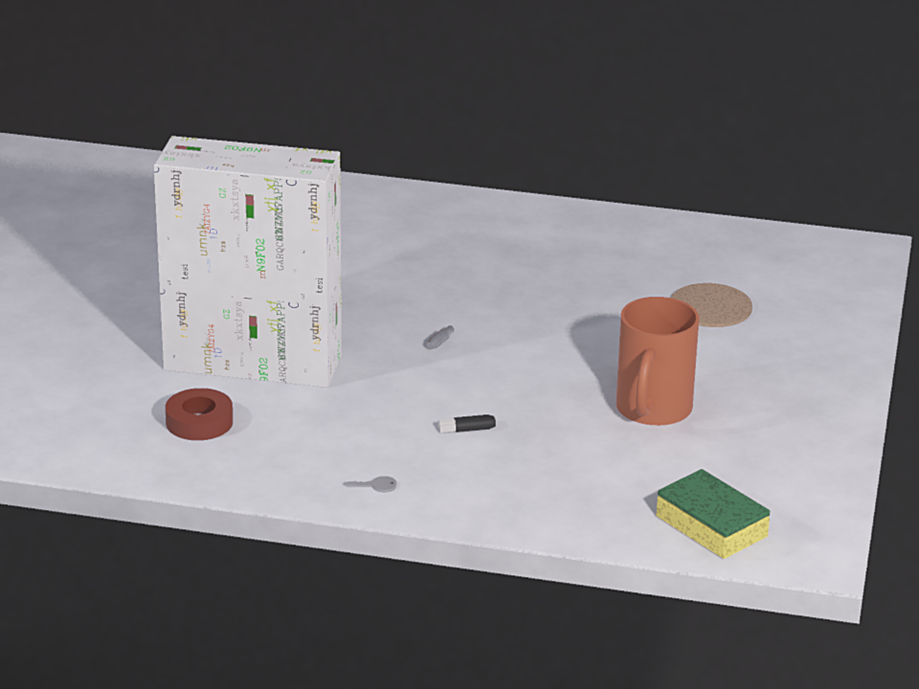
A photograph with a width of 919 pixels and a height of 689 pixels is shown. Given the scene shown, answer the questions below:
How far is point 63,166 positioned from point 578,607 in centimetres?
104.9

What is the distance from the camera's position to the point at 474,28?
524.6 centimetres

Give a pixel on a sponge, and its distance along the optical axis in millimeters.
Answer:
[713, 513], 2325 millimeters

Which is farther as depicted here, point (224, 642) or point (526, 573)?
point (224, 642)

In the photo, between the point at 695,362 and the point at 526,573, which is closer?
the point at 526,573

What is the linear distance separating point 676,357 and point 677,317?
6.3 cm

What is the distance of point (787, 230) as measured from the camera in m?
2.85

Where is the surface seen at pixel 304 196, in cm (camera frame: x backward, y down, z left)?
(-244.7, -13.9, 14.5)

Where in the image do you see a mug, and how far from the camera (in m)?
(657, 360), 2.465 m

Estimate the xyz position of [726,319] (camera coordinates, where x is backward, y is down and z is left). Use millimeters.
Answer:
(-2671, -26, -273)

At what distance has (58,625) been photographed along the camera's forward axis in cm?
353.4

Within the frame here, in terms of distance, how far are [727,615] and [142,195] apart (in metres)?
1.13

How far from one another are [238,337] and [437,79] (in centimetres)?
255.1

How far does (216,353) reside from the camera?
2553 millimetres

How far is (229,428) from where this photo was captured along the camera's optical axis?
2482 mm

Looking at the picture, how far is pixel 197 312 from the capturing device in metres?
2.53

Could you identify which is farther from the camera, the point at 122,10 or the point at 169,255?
the point at 122,10

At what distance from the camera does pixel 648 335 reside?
2.45 m

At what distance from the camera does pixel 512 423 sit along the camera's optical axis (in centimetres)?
250.2
